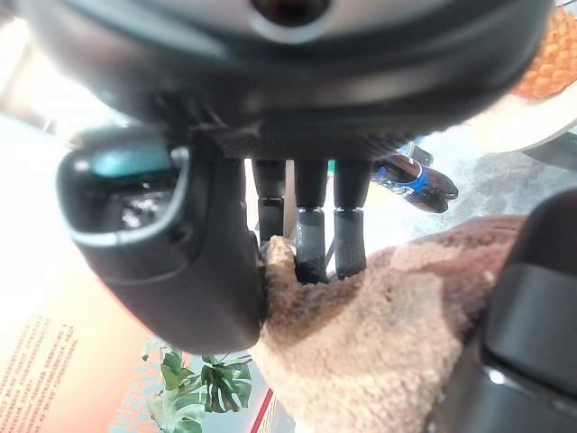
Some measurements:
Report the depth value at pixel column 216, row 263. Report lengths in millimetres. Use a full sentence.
Pixel column 216, row 263 is at a depth of 74 mm.
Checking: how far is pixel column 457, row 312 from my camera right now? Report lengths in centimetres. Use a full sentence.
The depth of pixel column 457, row 312 is 7.9 cm.
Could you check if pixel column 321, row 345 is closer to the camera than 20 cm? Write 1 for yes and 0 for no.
1
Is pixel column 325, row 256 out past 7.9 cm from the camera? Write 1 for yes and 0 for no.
1
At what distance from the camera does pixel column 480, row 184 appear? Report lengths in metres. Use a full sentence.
Along the camera's viewing axis, pixel column 480, row 184 is 0.783 m out.
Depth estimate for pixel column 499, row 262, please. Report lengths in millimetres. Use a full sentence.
The z-distance from the camera to pixel column 499, row 262 is 82 mm.
